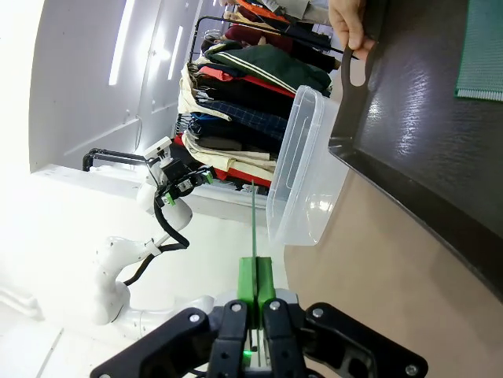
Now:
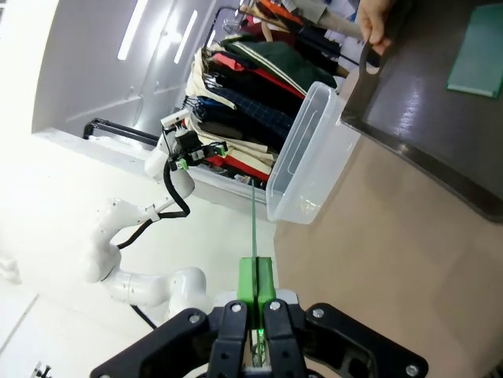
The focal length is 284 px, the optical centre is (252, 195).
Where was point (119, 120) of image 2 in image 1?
[119, 146]
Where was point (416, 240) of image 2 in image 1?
[433, 272]
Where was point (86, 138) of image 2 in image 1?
[87, 170]
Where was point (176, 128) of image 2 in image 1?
[160, 158]
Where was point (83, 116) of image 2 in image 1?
[81, 147]
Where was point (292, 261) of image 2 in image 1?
[303, 285]
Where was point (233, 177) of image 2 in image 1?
[240, 188]
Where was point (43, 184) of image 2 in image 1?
[50, 222]
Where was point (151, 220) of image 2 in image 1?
[152, 255]
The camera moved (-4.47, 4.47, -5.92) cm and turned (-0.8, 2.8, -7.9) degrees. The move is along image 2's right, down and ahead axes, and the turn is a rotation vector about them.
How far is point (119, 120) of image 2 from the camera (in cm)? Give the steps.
Same point in image 1: (119, 146)
Lens distortion: too large to triangulate
Depth ≈ 350.0 cm
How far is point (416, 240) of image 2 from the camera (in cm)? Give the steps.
Same point in image 1: (433, 272)
Lens distortion: too large to triangulate
Depth ≈ 31.8 cm
